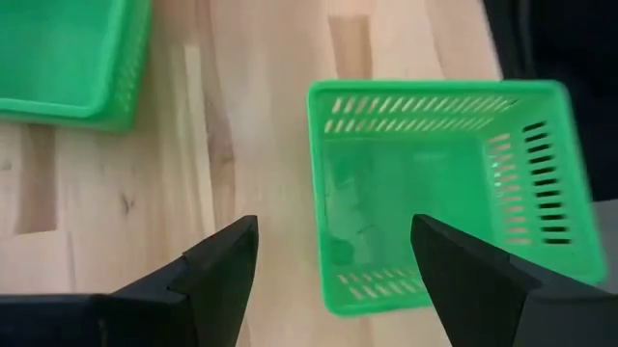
the spot at (374, 31) depth value (centimetres):
25
estimated depth of the spot at (450, 169) (centimetres):
24
the bright green basket at (444, 194) camera range (centimetres):
23
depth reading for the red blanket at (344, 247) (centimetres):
not in this picture
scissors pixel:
not visible
